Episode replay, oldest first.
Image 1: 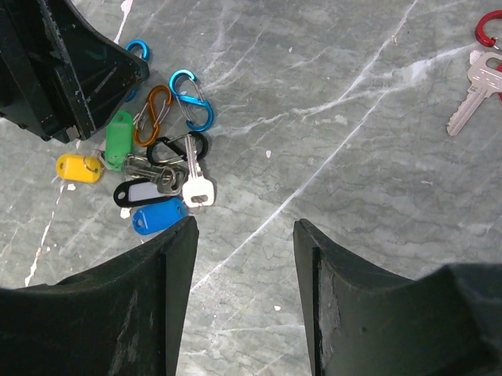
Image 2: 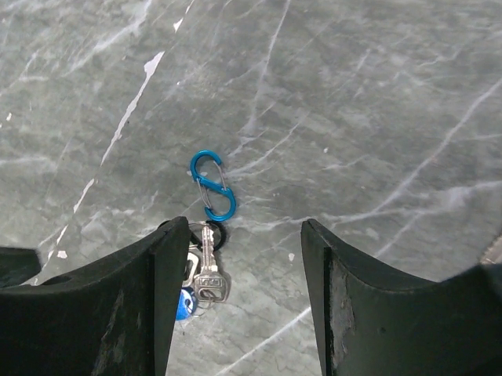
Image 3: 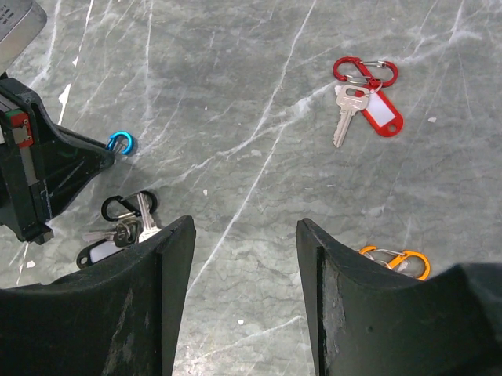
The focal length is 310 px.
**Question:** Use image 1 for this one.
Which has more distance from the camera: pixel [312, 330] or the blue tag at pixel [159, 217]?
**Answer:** the blue tag at pixel [159, 217]

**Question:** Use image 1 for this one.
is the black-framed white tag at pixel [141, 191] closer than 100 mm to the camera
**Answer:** no

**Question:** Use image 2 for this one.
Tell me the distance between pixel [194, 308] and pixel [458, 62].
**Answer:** roughly 241 mm

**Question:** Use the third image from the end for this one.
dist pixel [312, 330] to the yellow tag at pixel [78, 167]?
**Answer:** roughly 244 mm

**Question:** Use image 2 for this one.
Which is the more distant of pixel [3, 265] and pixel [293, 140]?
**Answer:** pixel [293, 140]

